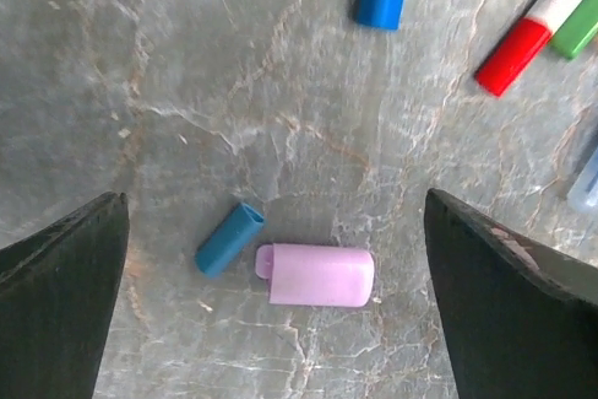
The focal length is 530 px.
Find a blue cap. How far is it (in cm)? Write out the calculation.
Position in the image: (242, 224)
Endpoints: (201, 269), (255, 210)
Apparent size = √((255 − 201)² + (269 − 210)²) = 80 px
Physical size ≈ 3.1 cm
Distance = focal length × physical size ÷ apparent size = 530 × 3.1 ÷ 80 = 20.5 cm
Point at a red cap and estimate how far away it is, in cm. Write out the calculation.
Position in the image: (527, 37)
Endpoints: (484, 87), (540, 23)
Apparent size = √((540 − 484)² + (87 − 23)²) = 85 px
Physical size ≈ 3.0 cm
Distance = focal length × physical size ÷ apparent size = 530 × 3.0 ÷ 85 = 18.7 cm
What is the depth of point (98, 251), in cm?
12.4
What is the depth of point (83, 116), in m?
0.195
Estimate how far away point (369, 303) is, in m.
0.225
